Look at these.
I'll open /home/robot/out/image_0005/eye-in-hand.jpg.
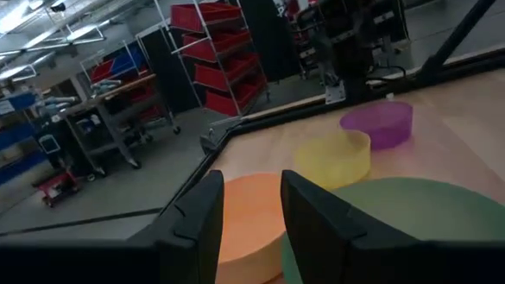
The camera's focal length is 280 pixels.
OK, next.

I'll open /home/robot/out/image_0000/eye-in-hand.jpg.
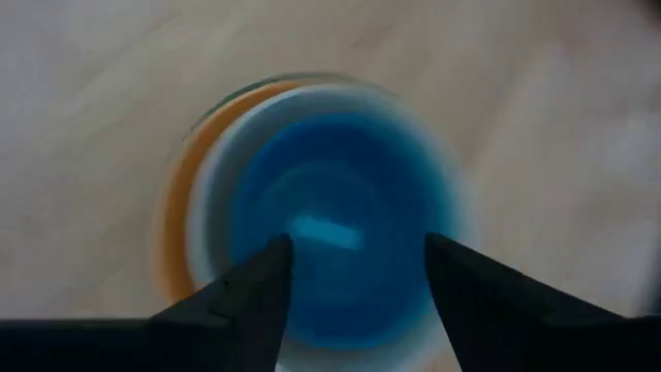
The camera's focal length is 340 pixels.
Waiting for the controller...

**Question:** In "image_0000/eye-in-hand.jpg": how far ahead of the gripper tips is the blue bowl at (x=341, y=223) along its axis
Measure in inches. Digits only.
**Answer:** 3.5

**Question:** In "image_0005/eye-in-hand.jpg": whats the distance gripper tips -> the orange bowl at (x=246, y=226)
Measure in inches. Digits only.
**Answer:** 12.4

